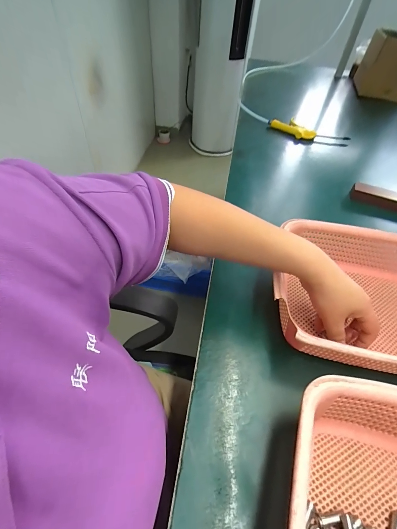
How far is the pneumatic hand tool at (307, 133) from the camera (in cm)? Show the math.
Opposite edges: (273, 119), (345, 140)
Physical size across the line of sight ≈ 20.8 cm
Apparent size = √((345 − 273)² + (140 − 119)²) = 75 px
Focal length ≈ 270 px
Distance from the camera = focal length × physical size / apparent size = 270 × 20.8 / 75 = 74.9 cm
